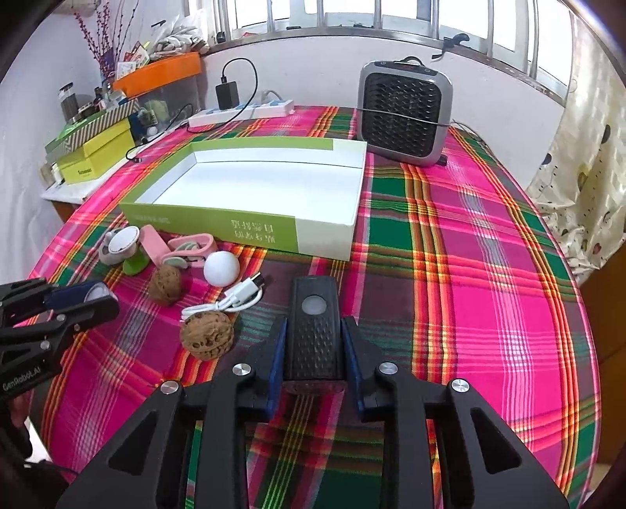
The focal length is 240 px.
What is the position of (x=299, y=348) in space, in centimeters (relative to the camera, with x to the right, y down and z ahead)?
(-0.5, 3.9, 10.4)

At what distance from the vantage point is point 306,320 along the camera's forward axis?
115 millimetres

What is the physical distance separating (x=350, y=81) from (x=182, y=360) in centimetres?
63.4

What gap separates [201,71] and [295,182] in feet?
2.023

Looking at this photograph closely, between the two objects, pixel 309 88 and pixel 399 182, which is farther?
pixel 309 88

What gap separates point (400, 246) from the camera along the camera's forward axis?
0.182 metres

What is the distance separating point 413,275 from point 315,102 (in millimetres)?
568

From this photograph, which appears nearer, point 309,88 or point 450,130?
point 450,130

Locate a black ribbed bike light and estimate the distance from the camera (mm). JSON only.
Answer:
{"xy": [314, 328], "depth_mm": 112}

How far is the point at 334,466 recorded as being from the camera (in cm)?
8.7

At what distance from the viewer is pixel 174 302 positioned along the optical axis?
0.155 meters

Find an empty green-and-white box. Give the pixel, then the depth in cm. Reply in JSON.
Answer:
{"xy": [250, 230], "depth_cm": 17.1}

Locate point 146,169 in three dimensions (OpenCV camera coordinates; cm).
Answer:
(-28.6, -16.2, 32.4)

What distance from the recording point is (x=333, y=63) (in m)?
0.438

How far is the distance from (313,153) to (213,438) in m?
0.274

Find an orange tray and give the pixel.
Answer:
(161, 73)

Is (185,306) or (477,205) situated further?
(477,205)

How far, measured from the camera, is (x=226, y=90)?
0.415 m

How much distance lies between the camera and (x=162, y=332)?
0.455 feet

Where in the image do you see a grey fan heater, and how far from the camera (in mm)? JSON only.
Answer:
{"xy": [405, 113], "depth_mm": 226}

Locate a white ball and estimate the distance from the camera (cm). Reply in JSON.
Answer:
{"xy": [222, 268], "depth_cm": 15.0}

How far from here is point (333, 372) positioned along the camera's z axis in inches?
3.73
